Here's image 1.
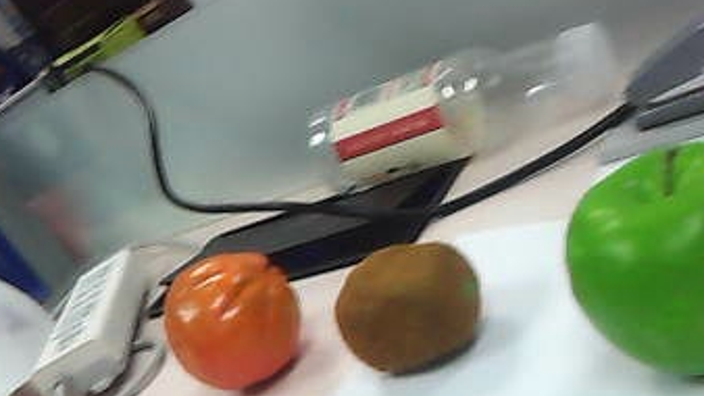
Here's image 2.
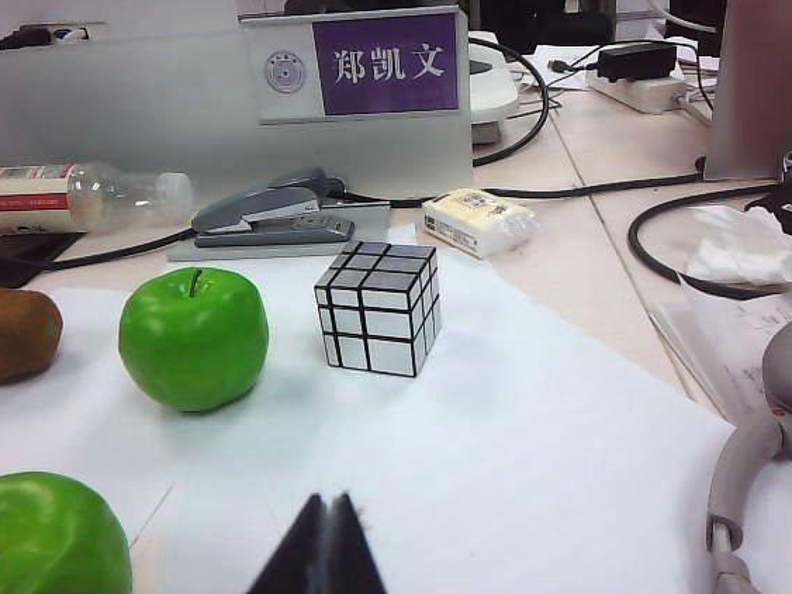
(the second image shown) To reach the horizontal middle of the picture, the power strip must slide left.
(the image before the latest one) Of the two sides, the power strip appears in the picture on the left.
